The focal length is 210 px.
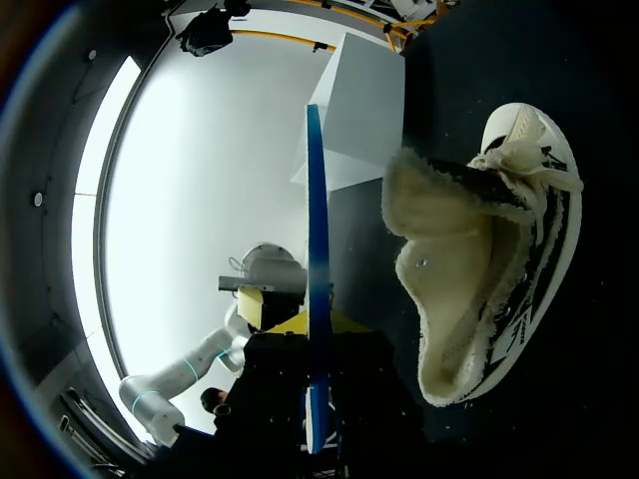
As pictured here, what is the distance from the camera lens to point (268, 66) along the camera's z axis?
1256mm

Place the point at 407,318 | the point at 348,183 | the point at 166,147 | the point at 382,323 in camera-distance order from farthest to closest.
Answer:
the point at 166,147 > the point at 348,183 > the point at 382,323 > the point at 407,318

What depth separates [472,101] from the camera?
0.550ft

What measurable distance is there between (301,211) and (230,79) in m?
1.27

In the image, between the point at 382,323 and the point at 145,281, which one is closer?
the point at 382,323

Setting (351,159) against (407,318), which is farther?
(351,159)

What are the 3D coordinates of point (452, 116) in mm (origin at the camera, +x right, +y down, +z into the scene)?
(175, -160, 206)

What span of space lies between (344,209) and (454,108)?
379mm

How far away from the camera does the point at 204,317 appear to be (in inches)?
54.84

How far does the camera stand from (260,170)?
1.41m

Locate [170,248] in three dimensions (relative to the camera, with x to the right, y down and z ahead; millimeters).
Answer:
(-1164, 93, 1324)

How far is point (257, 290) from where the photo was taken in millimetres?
230

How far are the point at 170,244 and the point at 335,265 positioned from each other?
1428 mm

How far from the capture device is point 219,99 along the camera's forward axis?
124.8cm

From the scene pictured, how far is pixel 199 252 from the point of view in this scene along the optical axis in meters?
1.38

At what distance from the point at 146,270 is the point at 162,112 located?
1331mm

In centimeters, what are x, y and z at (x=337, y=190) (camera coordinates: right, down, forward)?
(5.0, -14.2, 62.7)

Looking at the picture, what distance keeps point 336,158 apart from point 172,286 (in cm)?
164.2

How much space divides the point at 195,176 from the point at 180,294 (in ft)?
3.02

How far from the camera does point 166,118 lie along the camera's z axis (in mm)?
1175

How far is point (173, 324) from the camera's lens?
4.274 ft

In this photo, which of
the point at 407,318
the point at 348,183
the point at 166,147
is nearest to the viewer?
the point at 407,318

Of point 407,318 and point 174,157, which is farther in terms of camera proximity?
point 174,157
